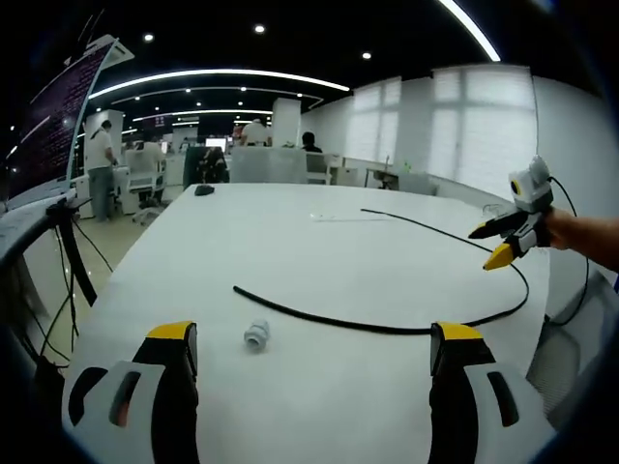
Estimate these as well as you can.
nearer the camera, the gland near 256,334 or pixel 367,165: The gland near 256,334
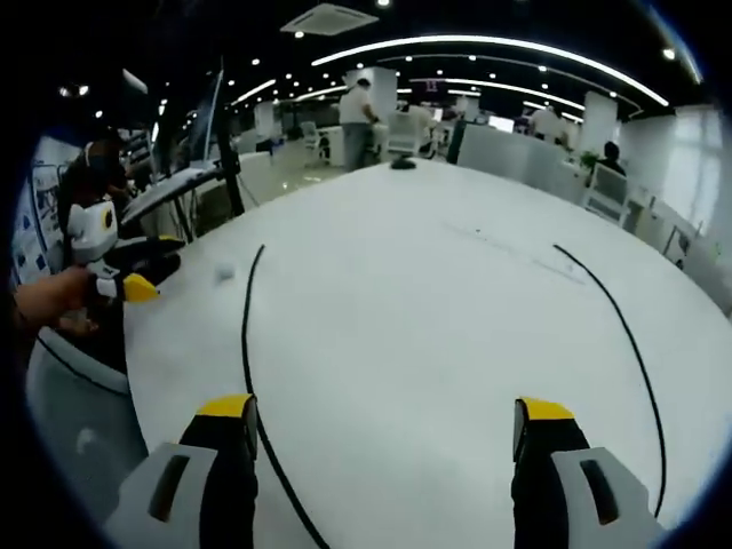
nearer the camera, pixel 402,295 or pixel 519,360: Pixel 519,360
